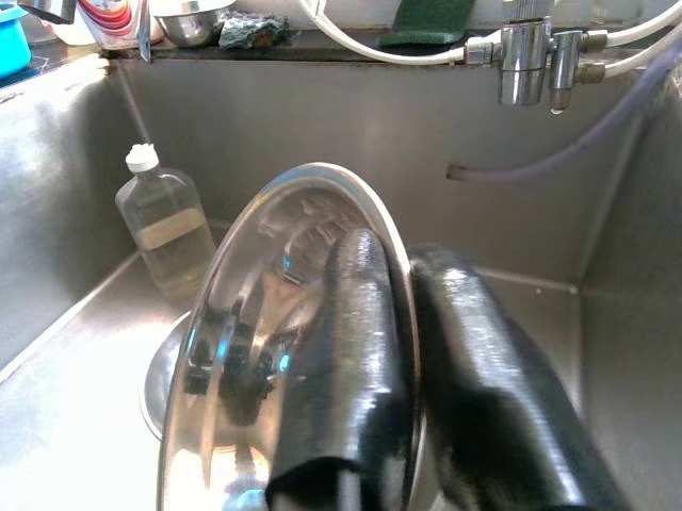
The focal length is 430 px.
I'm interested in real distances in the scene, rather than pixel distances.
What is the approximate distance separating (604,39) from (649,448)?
209 mm

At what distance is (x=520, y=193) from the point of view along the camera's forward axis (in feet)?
1.269

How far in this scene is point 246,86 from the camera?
43.4 cm

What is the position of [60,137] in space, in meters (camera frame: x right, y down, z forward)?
(-0.292, -0.114, 0.436)

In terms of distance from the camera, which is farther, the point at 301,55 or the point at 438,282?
the point at 301,55

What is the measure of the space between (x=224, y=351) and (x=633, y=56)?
0.259m

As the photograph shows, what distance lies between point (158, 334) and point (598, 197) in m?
0.445

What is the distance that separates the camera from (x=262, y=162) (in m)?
0.488

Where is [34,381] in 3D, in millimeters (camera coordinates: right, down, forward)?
(-307, 133, 418)

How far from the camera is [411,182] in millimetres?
425

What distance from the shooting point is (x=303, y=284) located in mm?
178

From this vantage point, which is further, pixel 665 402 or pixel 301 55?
pixel 301 55

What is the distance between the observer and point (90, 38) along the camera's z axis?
49.1cm

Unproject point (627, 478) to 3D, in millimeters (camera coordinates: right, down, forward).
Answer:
(153, 125, 229)

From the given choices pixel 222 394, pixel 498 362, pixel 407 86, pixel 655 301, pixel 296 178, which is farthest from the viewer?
pixel 407 86

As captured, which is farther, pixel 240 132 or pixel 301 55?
pixel 240 132

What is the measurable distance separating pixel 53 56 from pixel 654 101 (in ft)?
1.835

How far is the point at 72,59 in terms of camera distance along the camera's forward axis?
1.477 feet

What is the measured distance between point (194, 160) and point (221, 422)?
405 millimetres

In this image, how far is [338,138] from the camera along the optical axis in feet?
1.405

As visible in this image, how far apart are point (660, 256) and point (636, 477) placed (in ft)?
0.392

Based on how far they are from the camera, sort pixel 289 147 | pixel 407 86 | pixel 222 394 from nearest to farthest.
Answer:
pixel 222 394 < pixel 407 86 < pixel 289 147

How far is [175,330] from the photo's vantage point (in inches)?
16.41
